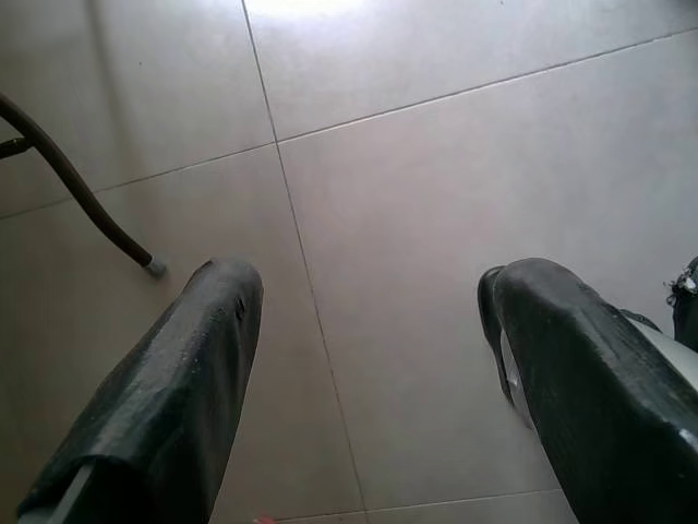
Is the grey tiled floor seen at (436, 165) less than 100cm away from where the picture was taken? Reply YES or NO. YES
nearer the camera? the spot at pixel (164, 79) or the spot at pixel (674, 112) the spot at pixel (674, 112)
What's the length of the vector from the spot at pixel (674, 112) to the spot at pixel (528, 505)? approx. 58.9cm
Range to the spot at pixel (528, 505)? approx. 65.0cm
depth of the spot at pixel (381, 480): approx. 67.7cm
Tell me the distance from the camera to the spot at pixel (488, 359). approx. 63.6cm
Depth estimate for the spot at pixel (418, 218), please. approx. 63.4cm
